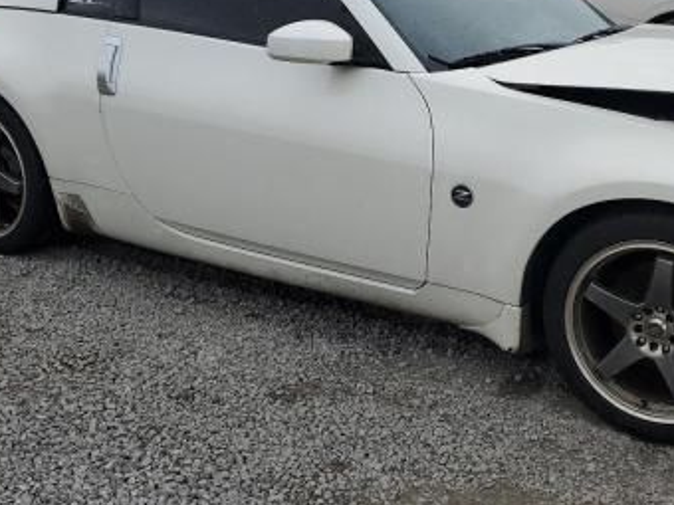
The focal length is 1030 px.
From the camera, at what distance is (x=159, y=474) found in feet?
9.75

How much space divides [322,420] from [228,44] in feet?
4.59

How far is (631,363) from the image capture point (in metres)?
2.98

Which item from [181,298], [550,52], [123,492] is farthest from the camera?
[181,298]

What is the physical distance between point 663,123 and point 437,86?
724 mm

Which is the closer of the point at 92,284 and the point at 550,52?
the point at 550,52

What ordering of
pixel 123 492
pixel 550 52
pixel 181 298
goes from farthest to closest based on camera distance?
1. pixel 181 298
2. pixel 550 52
3. pixel 123 492

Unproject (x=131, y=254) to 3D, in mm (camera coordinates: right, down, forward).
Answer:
(-893, 5, 4632)

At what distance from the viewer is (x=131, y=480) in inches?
116

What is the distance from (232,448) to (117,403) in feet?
1.63

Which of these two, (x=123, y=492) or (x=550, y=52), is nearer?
(x=123, y=492)

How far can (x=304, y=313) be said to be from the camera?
3.95 meters

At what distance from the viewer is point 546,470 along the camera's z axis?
2.90 m

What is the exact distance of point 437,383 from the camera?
3.40m

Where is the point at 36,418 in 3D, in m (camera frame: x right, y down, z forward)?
(-0.91, 0.51, 3.30)

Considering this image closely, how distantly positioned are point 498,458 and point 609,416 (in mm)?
364

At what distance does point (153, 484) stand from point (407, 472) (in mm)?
698

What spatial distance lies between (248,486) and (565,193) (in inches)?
47.7

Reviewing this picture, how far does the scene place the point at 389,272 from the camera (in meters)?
3.39

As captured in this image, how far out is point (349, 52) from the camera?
10.7ft

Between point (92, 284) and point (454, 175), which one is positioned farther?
point (92, 284)

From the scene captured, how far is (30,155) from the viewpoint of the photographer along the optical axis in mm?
4315

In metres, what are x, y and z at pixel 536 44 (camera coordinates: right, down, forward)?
(0.71, -0.75, 3.59)
